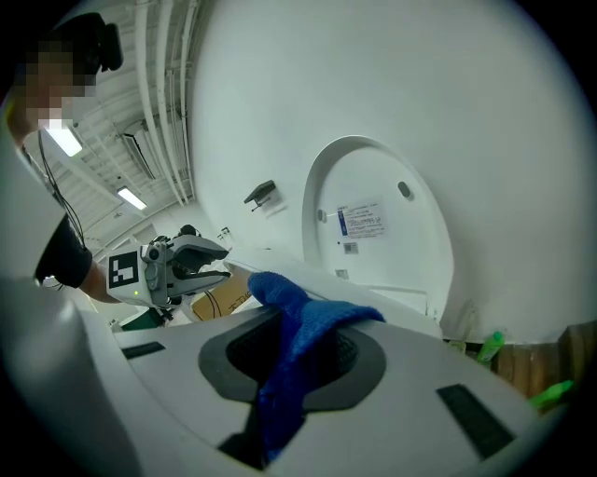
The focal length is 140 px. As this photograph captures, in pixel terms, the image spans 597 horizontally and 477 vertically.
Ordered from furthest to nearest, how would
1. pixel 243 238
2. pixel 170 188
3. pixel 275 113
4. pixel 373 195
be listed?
pixel 170 188, pixel 243 238, pixel 275 113, pixel 373 195

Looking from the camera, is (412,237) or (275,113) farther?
(275,113)

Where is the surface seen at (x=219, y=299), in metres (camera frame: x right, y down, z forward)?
(-0.647, 0.520, 1.027)

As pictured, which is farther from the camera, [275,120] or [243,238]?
[243,238]

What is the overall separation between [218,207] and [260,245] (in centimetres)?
120.7

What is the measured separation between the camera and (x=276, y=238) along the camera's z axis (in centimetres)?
110.2

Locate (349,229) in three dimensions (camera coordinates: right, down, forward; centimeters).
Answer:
(16.5, -2.4, 43.1)

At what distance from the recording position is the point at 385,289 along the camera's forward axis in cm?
37.7

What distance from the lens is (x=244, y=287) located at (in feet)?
3.781

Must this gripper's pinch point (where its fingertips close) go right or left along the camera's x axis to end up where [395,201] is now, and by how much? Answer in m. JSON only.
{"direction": "right", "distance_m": 0.253}

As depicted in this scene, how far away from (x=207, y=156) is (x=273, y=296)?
197.2 centimetres

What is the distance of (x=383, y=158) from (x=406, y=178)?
7.4 centimetres

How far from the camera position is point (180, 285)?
0.169 metres

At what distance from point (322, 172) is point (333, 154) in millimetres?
70

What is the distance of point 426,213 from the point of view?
260mm

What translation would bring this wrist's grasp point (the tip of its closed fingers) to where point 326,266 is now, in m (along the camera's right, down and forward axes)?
(0.123, 0.065, 0.434)

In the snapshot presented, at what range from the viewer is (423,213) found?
265mm

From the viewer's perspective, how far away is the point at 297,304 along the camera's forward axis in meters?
0.089

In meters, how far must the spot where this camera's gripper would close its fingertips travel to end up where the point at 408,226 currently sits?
0.355

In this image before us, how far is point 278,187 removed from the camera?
0.769m

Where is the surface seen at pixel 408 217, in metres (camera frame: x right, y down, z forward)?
(0.275, -0.049, 0.296)

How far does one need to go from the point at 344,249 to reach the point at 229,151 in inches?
45.66

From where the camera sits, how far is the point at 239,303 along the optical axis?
111.5cm

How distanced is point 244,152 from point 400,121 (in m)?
0.896

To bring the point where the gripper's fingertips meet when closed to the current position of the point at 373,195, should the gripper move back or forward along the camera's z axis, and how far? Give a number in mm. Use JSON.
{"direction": "forward", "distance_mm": 238}

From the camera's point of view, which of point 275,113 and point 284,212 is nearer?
point 275,113

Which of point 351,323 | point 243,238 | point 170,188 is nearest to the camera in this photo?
point 351,323
